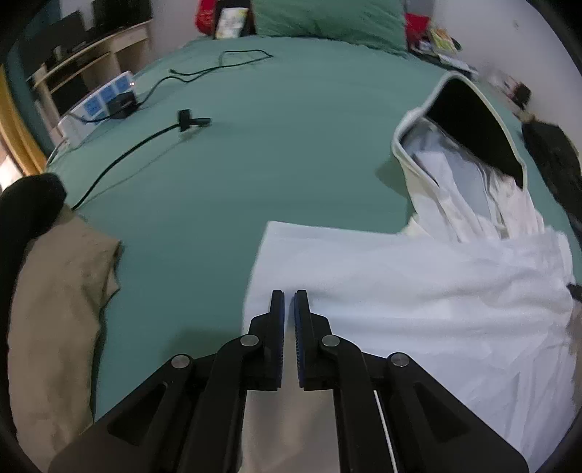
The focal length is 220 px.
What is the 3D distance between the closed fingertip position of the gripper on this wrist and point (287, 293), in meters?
0.004

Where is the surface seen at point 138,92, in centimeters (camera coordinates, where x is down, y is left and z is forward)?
(-33.4, 34.5, 34.8)

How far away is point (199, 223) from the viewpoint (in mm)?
164

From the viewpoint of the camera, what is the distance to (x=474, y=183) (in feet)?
0.62

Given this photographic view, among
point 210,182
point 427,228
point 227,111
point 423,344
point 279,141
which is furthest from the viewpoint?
point 227,111

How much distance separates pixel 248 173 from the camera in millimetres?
192

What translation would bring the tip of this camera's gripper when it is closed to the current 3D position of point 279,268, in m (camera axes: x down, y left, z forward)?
(-0.016, 0.005, 0.006)

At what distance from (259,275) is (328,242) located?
5.1 cm

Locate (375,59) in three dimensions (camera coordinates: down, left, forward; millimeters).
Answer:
(-511, -252, 458)

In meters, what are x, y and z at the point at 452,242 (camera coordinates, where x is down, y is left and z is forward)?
(0.004, -0.133, 0.146)

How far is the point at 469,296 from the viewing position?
121 mm

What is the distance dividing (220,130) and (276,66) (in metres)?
0.27

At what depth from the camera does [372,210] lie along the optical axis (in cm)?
17.2

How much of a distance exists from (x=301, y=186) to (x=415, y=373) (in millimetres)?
158

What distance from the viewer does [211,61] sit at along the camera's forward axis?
421 mm

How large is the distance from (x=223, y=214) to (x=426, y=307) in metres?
0.16

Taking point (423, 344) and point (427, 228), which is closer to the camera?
point (423, 344)

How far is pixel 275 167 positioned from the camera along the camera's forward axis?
0.639 feet

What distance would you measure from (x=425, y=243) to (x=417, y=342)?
75 mm

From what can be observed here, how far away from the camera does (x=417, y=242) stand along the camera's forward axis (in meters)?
0.15

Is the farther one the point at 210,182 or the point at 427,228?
the point at 210,182

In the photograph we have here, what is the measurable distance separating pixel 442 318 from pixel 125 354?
217 millimetres

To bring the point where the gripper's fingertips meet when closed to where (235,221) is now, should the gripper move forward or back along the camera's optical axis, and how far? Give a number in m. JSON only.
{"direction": "forward", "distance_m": 0.035}

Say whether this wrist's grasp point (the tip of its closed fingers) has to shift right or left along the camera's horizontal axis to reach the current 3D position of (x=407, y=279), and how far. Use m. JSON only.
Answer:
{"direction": "right", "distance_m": 0.078}

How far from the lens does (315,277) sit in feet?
0.43

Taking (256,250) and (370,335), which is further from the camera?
(256,250)

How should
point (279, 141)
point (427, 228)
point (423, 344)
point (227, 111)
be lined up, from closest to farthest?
1. point (423, 344)
2. point (427, 228)
3. point (279, 141)
4. point (227, 111)
